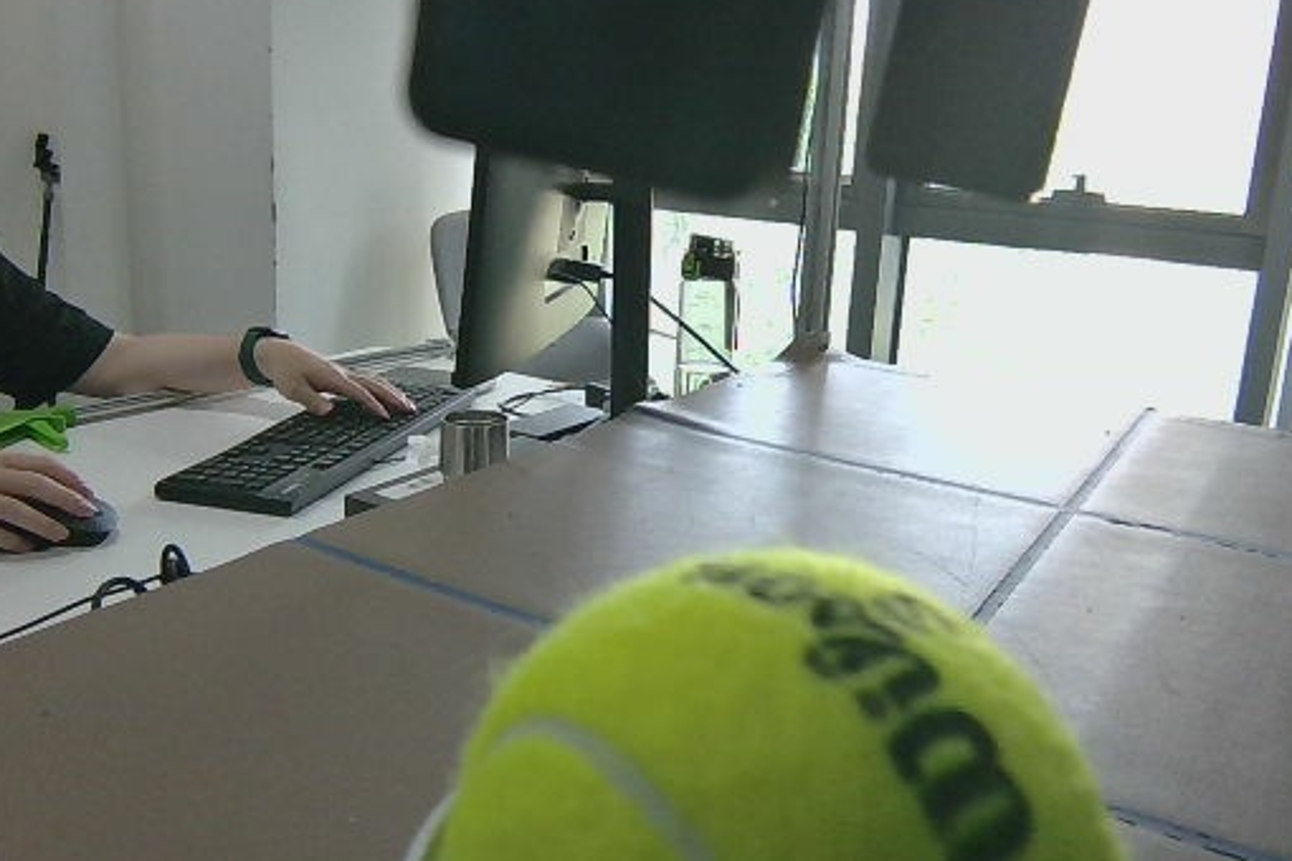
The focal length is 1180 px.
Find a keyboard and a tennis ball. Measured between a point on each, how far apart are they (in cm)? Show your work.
Keyboard: pixel (305, 454), depth ≈ 119.0 cm
Tennis ball: pixel (761, 776), depth ≈ 11.9 cm
Gap across the image ≈ 38.3 cm
Depth gap = 119.0 - 11.9 = 107.1 cm
Total distance = √(gap across the image² + depth gap²) = √(38.3² + 107.1²) = 113.7 cm
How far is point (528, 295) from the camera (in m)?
1.14
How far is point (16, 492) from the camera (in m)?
0.95
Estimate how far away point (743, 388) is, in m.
1.21
